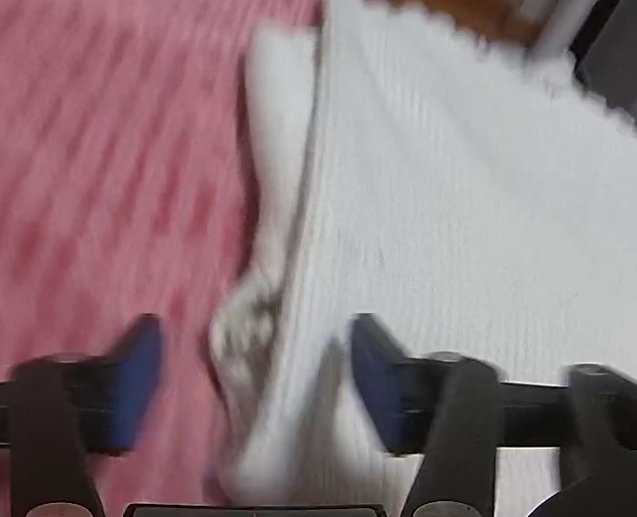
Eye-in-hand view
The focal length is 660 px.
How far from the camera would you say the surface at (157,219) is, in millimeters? I'd estimate 219 millimeters.
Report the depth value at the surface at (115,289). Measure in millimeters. Its depth is about 198 millimeters.
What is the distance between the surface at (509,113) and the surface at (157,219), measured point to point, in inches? approx 7.1 inches
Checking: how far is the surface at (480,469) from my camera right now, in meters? Somewhere near 0.077 meters.
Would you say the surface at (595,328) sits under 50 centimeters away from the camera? Yes
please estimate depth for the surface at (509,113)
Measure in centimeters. Approximately 30.3 centimeters.
